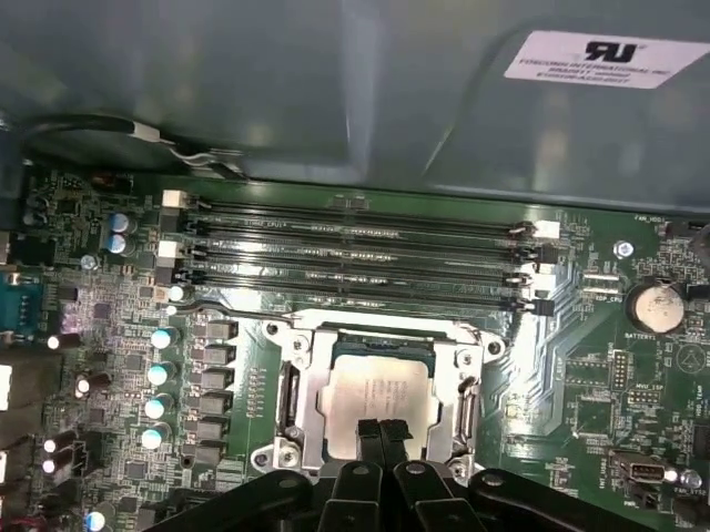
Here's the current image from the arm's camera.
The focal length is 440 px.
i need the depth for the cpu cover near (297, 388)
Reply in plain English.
Seen from the camera, the cpu cover near (297, 388) lies at a depth of 18.3 cm.

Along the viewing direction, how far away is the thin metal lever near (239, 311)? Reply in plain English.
From the viewpoint of this photo, the thin metal lever near (239, 311) is 18.8 cm away.

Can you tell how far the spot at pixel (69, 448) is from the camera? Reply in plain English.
The spot at pixel (69, 448) is at a depth of 18.2 cm.

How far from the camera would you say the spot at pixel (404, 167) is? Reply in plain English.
Relative to the camera, the spot at pixel (404, 167) sits at a depth of 16.1 cm.

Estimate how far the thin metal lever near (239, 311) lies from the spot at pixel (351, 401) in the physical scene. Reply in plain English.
Measured point to point, the spot at pixel (351, 401) and the thin metal lever near (239, 311) are 6.0 cm apart.

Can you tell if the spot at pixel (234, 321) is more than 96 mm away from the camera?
yes

